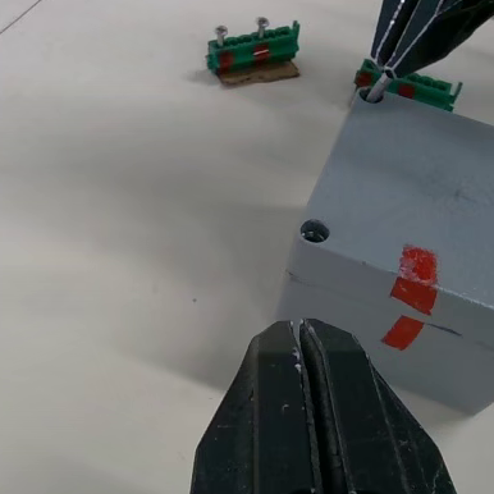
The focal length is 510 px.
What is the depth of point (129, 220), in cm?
20.2
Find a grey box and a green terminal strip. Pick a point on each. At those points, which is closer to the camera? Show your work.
Grey box: at (425, 188), depth ≈ 14.7 cm
Green terminal strip: at (246, 51), depth ≈ 25.0 cm
Comparison: 14.7 < 25.0
Answer: grey box
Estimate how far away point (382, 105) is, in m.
0.17
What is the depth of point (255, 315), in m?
0.18
